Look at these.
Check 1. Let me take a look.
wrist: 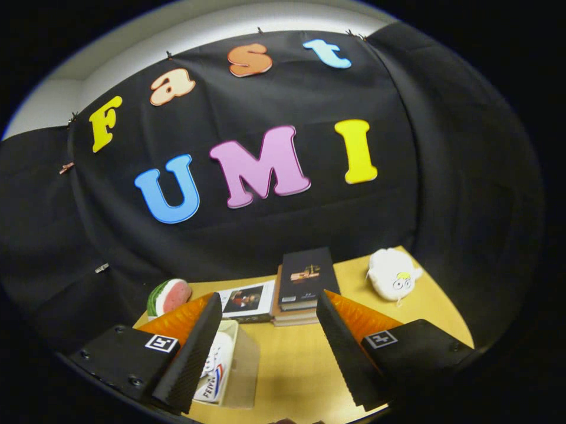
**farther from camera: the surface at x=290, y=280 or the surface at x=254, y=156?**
the surface at x=254, y=156

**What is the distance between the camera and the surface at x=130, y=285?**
84.8 centimetres

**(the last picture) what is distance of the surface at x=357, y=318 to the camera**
9.8 centimetres

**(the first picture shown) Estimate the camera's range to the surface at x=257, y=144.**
74.2 centimetres

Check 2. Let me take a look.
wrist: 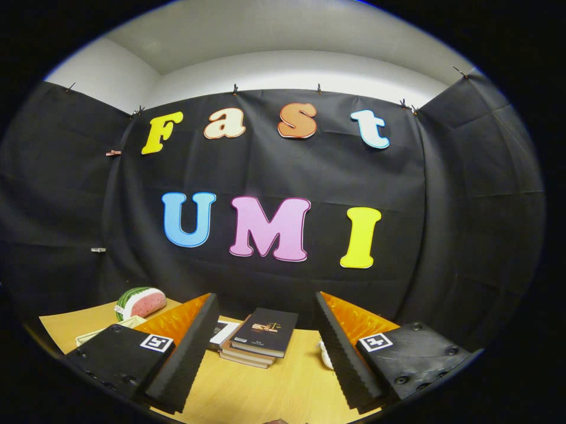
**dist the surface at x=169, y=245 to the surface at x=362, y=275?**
101.5 centimetres

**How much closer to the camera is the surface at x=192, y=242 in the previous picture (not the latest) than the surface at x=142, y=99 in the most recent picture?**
20.0 centimetres

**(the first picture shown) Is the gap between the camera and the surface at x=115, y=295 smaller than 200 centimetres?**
yes

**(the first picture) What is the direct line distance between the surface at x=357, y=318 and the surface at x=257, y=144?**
76.9 centimetres

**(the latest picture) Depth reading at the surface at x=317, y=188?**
86.9 centimetres

